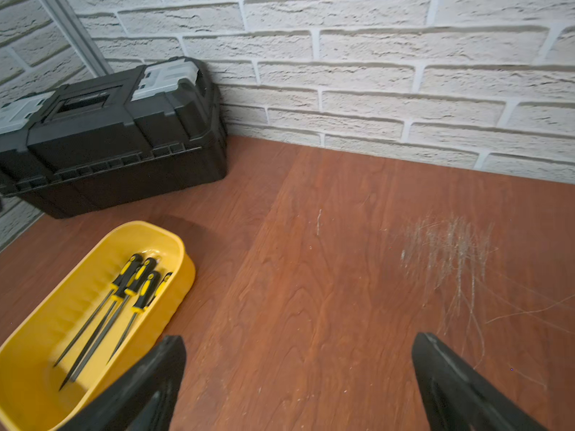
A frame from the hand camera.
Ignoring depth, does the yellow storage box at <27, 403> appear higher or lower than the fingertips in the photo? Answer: lower
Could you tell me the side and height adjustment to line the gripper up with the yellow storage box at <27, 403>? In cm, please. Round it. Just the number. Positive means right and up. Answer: (-33, -24)
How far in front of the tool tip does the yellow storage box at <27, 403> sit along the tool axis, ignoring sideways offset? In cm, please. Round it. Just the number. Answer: 10
